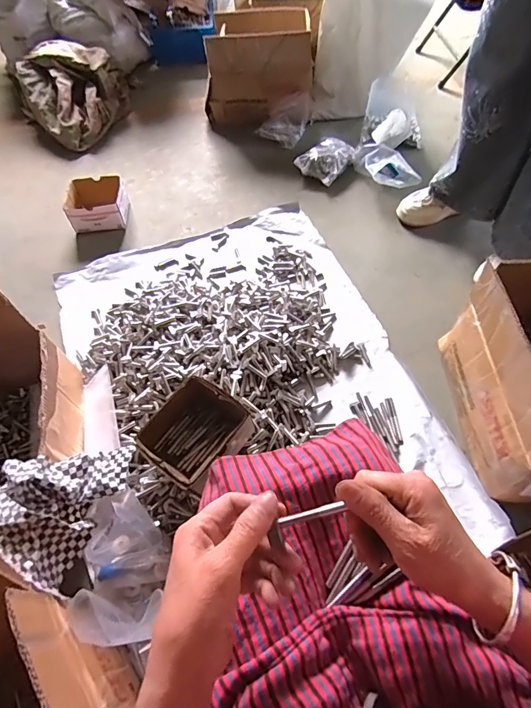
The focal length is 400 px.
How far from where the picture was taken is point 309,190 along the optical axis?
1264 mm

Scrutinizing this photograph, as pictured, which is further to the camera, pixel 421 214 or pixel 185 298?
pixel 421 214

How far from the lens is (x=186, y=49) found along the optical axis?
1650 millimetres

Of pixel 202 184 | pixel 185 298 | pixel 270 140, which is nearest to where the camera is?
pixel 185 298

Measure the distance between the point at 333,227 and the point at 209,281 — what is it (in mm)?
402

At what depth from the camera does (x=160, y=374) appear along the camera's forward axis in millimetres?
794

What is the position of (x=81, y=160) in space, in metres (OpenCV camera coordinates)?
(-0.644, -0.680, 1.411)

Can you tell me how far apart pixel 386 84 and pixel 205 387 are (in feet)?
3.730

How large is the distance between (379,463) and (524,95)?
80.7 cm

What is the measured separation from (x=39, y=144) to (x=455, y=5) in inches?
63.71

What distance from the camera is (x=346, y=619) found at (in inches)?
13.79

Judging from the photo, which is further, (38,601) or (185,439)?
(185,439)

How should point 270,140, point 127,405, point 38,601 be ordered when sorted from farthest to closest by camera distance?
point 270,140, point 127,405, point 38,601

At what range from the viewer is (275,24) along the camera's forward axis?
1387 millimetres

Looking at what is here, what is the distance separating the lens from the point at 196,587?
0.244m

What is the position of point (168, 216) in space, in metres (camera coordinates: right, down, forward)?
(-0.290, -0.409, 1.197)

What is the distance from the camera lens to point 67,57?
1.437 m

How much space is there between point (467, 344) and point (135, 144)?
1.307m

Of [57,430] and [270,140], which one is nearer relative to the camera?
[57,430]

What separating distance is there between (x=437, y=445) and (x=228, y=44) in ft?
4.462

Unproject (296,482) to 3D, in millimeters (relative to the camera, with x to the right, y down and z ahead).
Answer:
(31, 129, 403)

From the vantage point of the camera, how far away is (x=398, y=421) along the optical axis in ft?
2.691

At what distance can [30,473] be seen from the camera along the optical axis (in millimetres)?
571
